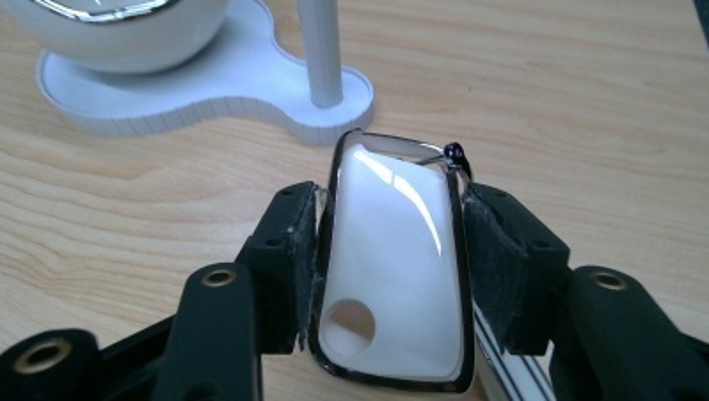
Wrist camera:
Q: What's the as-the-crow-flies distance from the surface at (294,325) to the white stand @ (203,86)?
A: about 8.7 inches
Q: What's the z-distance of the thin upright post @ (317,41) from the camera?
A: about 8.0 inches
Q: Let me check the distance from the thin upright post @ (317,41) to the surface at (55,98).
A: about 7.2 inches
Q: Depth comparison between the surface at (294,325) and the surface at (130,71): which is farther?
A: the surface at (130,71)
